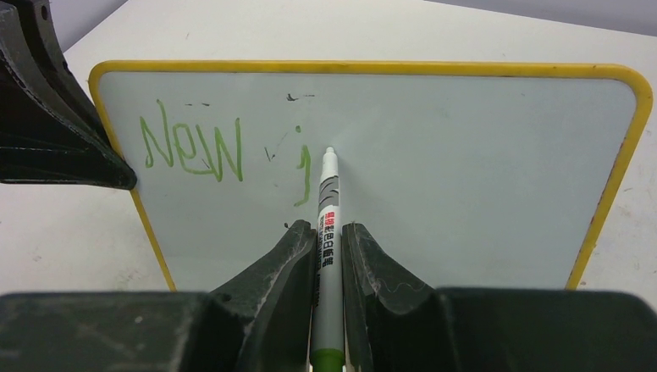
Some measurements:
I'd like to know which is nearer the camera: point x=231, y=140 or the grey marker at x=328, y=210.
the grey marker at x=328, y=210

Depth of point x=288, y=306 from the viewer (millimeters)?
65 mm

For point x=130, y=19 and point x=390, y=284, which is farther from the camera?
point x=130, y=19

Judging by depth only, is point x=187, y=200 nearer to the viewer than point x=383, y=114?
no

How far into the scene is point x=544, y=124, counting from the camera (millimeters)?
176 mm

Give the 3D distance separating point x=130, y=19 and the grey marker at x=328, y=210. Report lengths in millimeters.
675 mm

